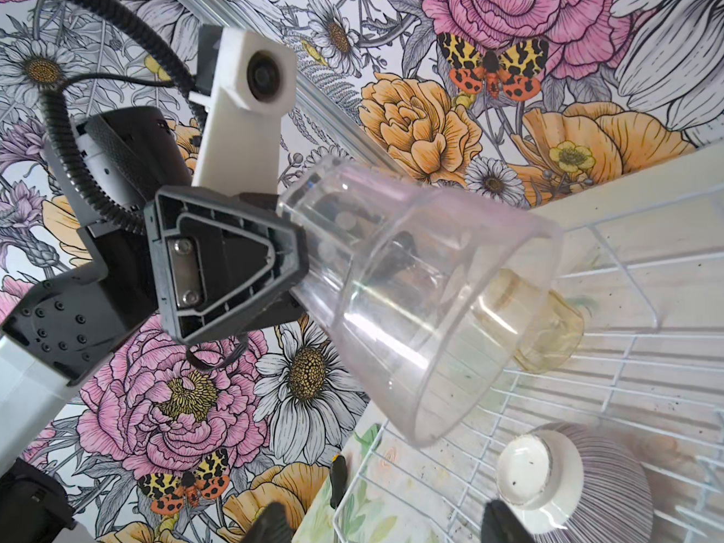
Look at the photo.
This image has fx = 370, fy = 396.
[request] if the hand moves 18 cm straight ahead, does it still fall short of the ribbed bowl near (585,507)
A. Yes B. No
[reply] B. No
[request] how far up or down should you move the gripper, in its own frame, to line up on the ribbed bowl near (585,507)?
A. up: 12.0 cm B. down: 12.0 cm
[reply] B. down: 12.0 cm
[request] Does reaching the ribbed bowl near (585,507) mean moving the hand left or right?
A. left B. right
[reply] B. right
